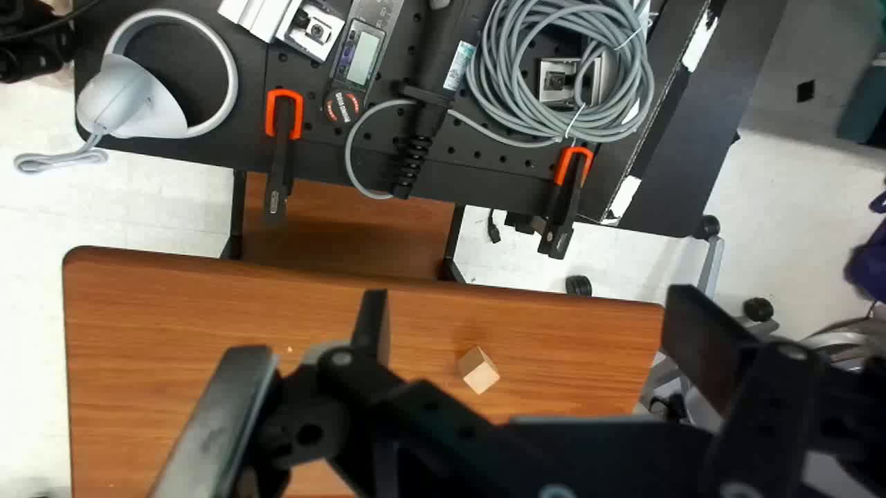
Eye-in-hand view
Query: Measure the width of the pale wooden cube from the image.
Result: 0.036 m.
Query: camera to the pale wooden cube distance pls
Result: 0.512 m.
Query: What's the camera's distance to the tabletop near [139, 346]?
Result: 0.465 m.
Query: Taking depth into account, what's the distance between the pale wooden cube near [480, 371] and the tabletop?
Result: 0.320 m.
